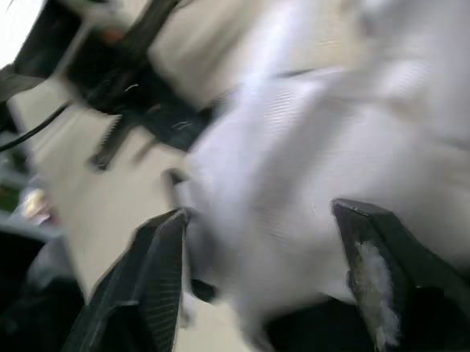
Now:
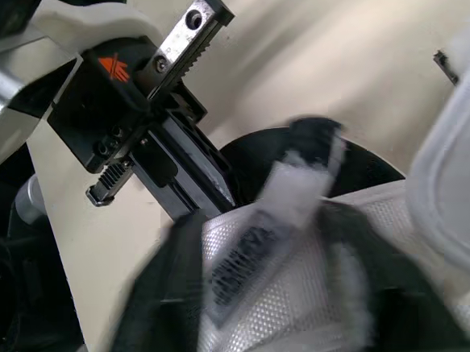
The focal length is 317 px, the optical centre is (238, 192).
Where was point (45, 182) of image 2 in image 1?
[59, 205]
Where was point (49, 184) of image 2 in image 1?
[63, 205]
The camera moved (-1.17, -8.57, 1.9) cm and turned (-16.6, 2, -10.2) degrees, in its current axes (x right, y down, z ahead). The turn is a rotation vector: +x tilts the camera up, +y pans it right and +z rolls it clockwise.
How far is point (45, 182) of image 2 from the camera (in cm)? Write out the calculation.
Match in image 1: (59, 205)
Lens distortion: small
Corrected for the turn = (59, 205) rotated by (16.6, -2, 10.2) degrees = (44, 75)
Shift in y = 75 - 182 = -107 px
Pixels from centre = 75 - 192 = -117 px
Depth = (focal length · move down - pixels from centre · move ahead) / shift = (317 · (-8.57) - (-117) · 1.9) / (-107) = (-2716.69 - (-222.3)) / (-107) = -2494.39 / (-107) = 23.3 cm
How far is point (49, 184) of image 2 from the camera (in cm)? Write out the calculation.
Match in image 1: (63, 205)
Lens distortion: small
Corrected for the turn = (63, 205) rotated by (16.6, -2, 10.2) degrees = (49, 76)
Shift in y = 76 - 184 = -108 px
Pixels from centre = 76 - 192 = -116 px
Depth = (focal length · move down - pixels from centre · move ahead) / shift = (317 · (-8.57) - (-116) · 1.9) / (-108) = (-2716.69 - (-220.4)) / (-108) = -2496.29 / (-108) = 23.1 cm
